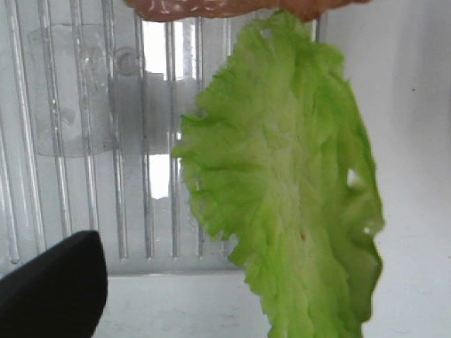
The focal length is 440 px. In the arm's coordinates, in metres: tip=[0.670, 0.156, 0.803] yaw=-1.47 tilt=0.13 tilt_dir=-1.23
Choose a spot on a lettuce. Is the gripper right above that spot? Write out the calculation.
Lettuce: at (273, 150)
Where the gripper would land: (262, 188)
Gap right in the picture ≈ 0.004 m
Gap up in the picture ≈ 0.016 m
Picture right, in the arm's axes = (cos(yaw), sin(yaw)) = (cos(-1.47), sin(-1.47)) = (0.101, -0.995)
Picture up, in the arm's axes = (-sin(yaw), cos(yaw)) = (0.995, 0.101)
Move = gap right · picture right + gap up · picture up = 0.004 · (0.101, -0.995) + 0.016 · (0.995, 0.101) = (0.016, -0.002) m
Target = tip + move = (0.670, 0.156) + (0.016, -0.002) = (0.686, 0.154) m
Length of the move = √(0.016² + (-0.002)²) = 0.016 m
Lined up (within 0.02 m)? 0.016 < 0.02, so yes
